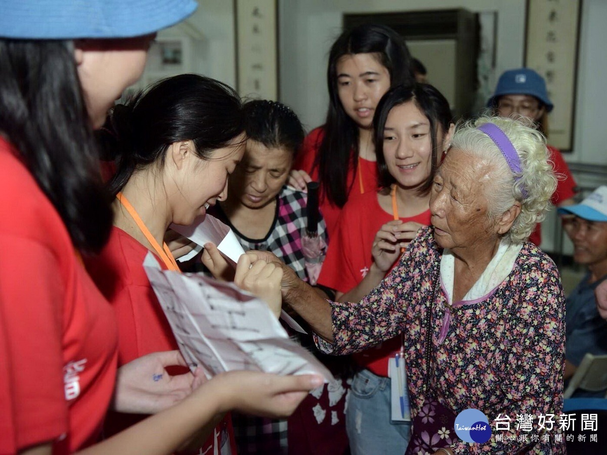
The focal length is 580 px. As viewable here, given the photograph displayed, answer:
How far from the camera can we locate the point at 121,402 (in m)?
1.01

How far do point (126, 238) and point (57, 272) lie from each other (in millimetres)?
513

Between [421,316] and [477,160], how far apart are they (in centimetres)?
46

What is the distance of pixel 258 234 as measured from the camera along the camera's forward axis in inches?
87.0

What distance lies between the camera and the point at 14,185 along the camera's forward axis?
69 cm

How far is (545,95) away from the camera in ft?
11.2

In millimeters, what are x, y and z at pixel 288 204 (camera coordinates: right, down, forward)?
(-62, -92, 2314)

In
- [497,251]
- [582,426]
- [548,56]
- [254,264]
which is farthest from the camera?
[548,56]

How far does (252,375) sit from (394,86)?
60.3 inches

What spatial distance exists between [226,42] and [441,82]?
2144mm

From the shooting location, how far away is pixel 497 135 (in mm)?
1479

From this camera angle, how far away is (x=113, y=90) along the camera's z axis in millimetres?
821

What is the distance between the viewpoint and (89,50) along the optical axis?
0.77 m

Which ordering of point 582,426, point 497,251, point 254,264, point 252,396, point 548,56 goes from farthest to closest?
point 548,56, point 582,426, point 497,251, point 254,264, point 252,396

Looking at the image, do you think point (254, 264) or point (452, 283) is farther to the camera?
point (452, 283)

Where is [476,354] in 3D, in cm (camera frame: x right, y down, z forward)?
(44, 32, 148)

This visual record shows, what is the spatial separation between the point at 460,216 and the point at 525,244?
19cm

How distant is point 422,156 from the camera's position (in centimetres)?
206

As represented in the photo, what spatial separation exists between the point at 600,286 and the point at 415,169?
2.50 feet

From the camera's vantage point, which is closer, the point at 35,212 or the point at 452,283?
the point at 35,212

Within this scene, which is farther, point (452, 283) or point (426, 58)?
point (426, 58)

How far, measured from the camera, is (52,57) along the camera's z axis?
0.73 meters

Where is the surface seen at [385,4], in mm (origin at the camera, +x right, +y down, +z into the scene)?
(761, -2066, 5359)
